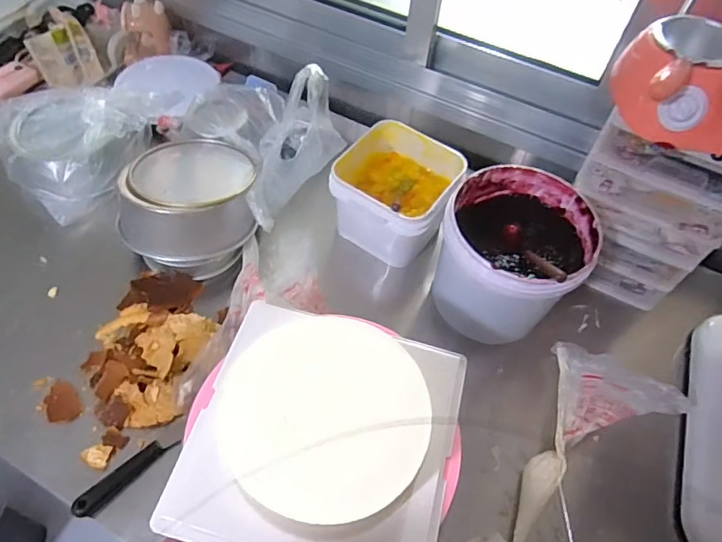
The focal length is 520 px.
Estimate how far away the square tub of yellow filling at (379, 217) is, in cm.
84.2
